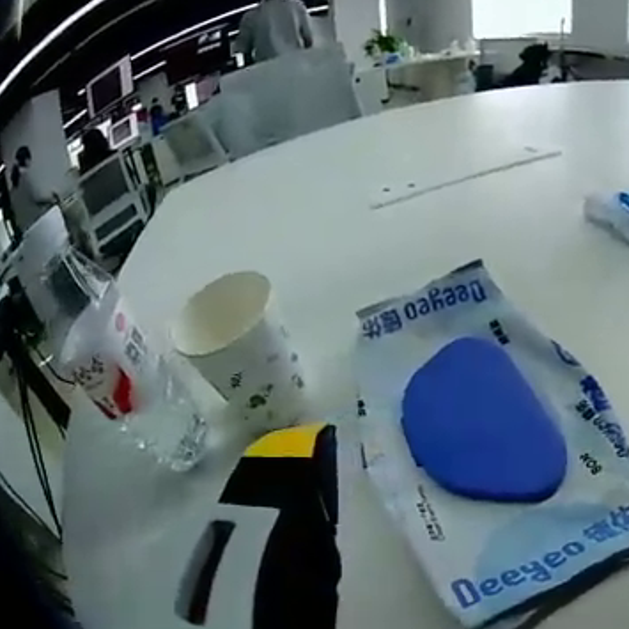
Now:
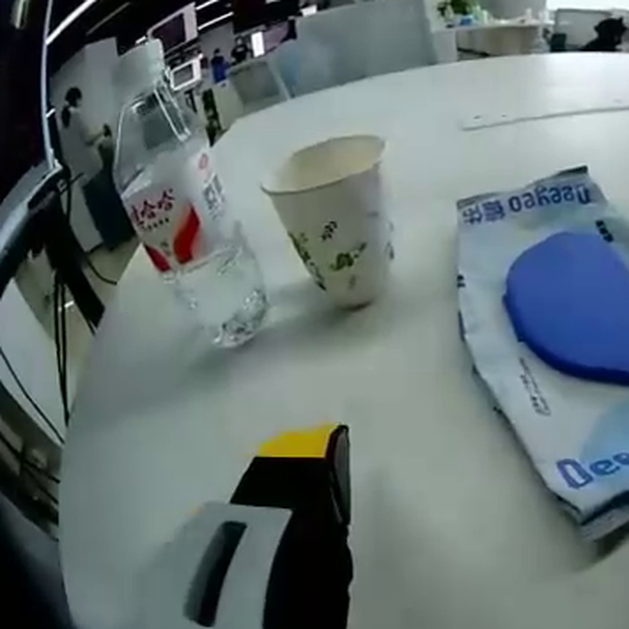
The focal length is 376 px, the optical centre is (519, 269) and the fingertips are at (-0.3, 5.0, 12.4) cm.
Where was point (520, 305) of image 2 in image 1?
[414, 431]
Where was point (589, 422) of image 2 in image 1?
[480, 543]
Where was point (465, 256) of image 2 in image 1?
[364, 378]
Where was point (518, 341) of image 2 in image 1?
[416, 466]
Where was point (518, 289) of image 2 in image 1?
[413, 414]
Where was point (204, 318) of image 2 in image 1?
[155, 450]
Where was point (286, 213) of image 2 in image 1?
[196, 364]
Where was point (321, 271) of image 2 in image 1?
[241, 409]
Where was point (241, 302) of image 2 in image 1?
[184, 429]
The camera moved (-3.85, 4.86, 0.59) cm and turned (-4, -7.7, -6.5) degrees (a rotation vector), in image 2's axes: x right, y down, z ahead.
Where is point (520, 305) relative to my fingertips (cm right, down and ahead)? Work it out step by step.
Match in image 1: (414, 431)
Lens distortion: too large to triangulate
Depth ≈ 18.4 cm
Right of the camera = (x - centre x) * depth / focal length = (520 - 519) * 18.4 / 376 = 0.0 cm
Down from the camera = (y - centre y) * depth / focal length = (305 - 269) * 18.4 / 376 = 1.8 cm
Offset = (right, down, depth) - fingertips = (0.0, 1.8, 18.4) - (-0.3, 5.0, 12.4) = (0.3, -3.2, 6.0) cm
If I closed now, would that point be between the fingertips? no
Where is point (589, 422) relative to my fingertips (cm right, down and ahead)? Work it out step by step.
Match in image 1: (480, 543)
Lens distortion: too large to triangulate
Depth ≈ 13.6 cm
Right of the camera ≈ 2.7 cm
Down from the camera ≈ 5.9 cm
Offset = (right, down, depth) - fingertips = (2.7, 5.9, 13.6) - (-0.3, 5.0, 12.4) = (3.0, 0.9, 1.2) cm
If I closed now, would that point be between the fingertips? maybe
